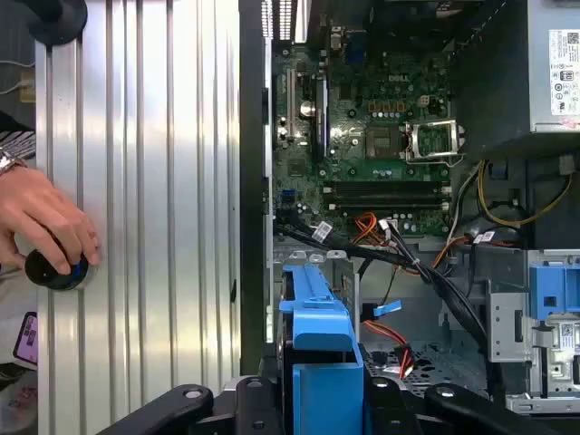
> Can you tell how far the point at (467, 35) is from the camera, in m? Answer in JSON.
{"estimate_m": 0.418}
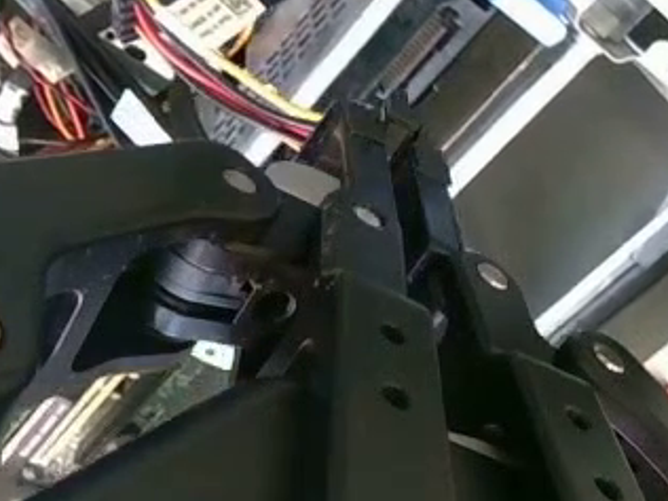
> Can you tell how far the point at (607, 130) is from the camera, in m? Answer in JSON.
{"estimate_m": 0.248}
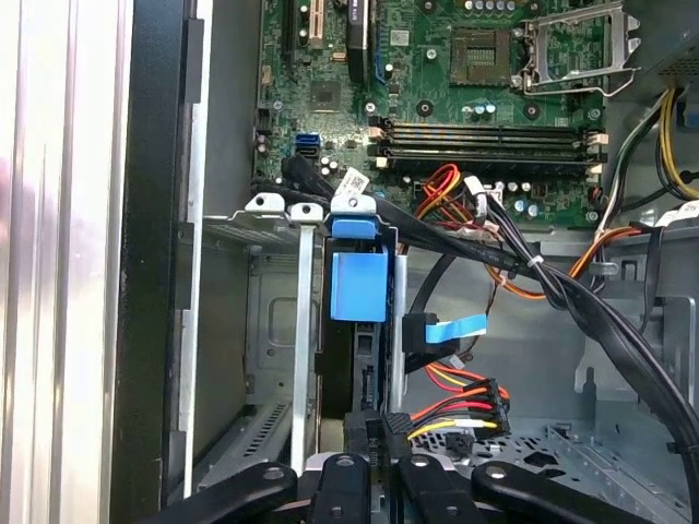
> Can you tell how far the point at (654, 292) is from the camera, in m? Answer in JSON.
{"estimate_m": 0.228}
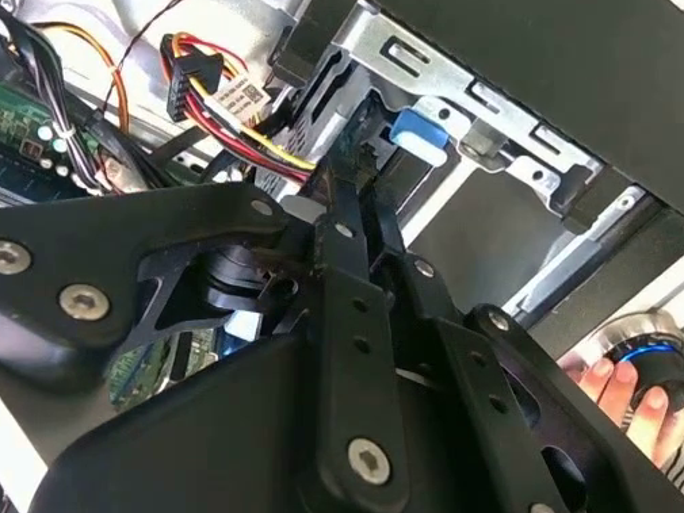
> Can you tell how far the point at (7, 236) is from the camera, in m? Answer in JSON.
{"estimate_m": 0.070}
